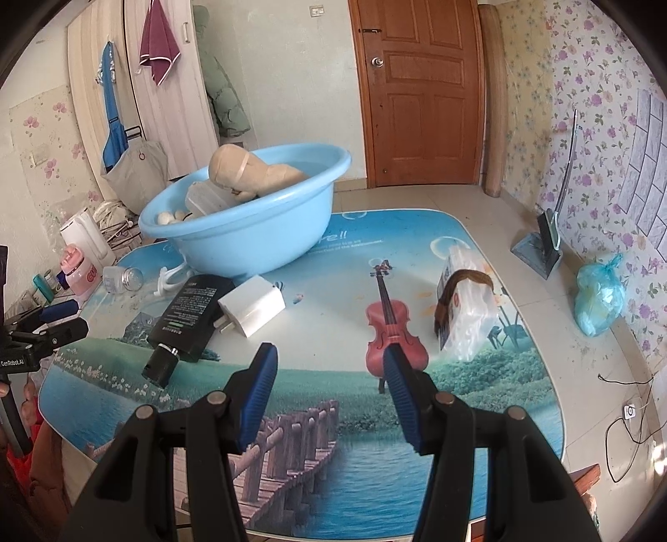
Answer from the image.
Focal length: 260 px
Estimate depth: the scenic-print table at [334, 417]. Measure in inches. 5.7in
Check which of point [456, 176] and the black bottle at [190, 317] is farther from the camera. point [456, 176]
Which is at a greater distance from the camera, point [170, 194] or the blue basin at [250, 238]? point [170, 194]
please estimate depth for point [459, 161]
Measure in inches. 59.8in
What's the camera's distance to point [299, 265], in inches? 10.5in
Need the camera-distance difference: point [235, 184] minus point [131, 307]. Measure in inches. -1.3in
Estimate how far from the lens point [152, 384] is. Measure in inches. 6.6in
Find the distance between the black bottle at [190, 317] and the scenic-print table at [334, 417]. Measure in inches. 5.6in
